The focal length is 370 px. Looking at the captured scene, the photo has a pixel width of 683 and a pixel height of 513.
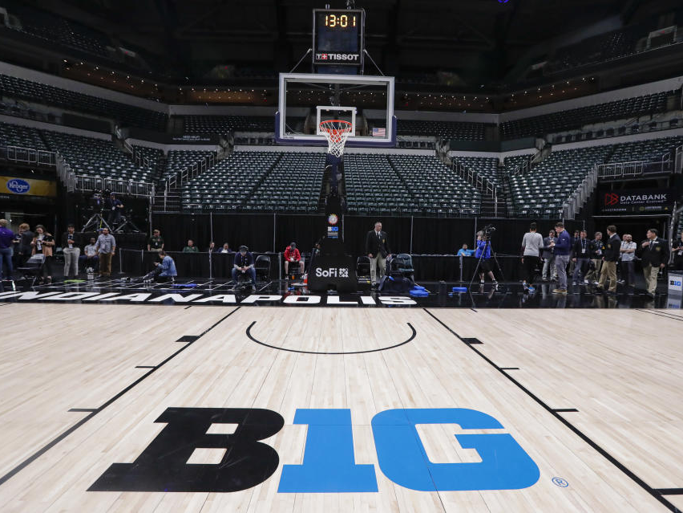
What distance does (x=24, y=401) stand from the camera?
9.85 feet

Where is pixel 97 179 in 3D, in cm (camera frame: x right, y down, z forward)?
(-958, -301, 1457)

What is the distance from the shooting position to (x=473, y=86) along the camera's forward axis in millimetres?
26577

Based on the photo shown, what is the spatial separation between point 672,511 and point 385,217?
11507 mm

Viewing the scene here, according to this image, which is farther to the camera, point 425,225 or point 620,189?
point 620,189

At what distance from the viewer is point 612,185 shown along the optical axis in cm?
1607

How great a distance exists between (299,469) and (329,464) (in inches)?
7.2

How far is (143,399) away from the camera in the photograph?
3.07m

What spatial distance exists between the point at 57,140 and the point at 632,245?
955 inches

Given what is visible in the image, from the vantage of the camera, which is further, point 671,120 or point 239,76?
point 239,76

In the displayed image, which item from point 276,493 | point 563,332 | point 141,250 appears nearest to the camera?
point 276,493

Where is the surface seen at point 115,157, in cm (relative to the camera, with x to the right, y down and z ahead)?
(-1203, -523, 1973)

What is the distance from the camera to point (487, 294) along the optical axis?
8.98 metres

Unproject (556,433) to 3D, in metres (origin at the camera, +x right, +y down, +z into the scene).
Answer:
(1.52, 1.24, 2.65)

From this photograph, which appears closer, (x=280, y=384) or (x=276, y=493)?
(x=276, y=493)

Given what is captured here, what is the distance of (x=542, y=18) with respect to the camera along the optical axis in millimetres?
24196

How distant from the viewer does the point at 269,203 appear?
14775 millimetres

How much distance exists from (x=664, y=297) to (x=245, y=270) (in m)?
10.1

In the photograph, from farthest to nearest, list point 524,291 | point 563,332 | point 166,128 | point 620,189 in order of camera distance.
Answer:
point 166,128
point 620,189
point 524,291
point 563,332

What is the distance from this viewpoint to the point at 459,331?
554 cm

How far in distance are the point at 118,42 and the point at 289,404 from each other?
30641 millimetres

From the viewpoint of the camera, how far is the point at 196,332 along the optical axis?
205 inches

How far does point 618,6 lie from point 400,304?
27.1 meters
